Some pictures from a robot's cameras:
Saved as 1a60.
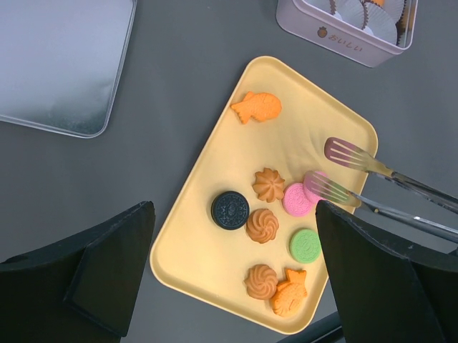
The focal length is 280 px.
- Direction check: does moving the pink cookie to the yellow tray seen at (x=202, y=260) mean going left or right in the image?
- Left
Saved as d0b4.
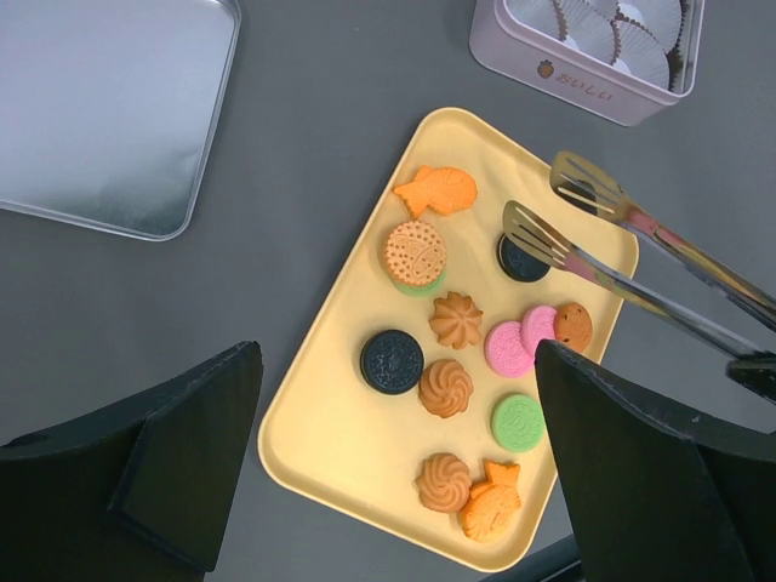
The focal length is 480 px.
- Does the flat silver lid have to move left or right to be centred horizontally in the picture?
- Right
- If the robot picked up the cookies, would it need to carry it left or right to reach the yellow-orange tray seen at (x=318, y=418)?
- Left
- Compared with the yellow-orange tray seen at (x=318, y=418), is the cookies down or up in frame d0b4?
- Up
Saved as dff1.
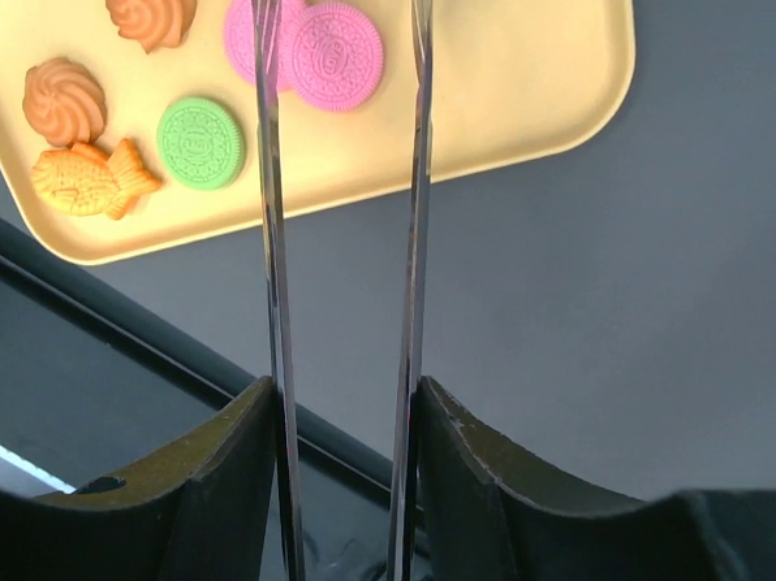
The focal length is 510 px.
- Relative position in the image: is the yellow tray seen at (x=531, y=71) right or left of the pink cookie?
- Right
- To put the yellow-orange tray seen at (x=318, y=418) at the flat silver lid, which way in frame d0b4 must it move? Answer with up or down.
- Up
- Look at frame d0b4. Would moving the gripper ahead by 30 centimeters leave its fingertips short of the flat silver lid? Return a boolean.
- False
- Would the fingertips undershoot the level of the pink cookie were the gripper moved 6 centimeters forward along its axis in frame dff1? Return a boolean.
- True
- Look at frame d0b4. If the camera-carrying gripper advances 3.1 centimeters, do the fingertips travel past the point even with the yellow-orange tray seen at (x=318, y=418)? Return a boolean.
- False
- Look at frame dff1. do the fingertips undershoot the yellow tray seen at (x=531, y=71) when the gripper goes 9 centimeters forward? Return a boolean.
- True
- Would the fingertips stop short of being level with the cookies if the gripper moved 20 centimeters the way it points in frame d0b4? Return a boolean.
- False
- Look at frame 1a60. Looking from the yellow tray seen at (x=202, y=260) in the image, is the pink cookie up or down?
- Up
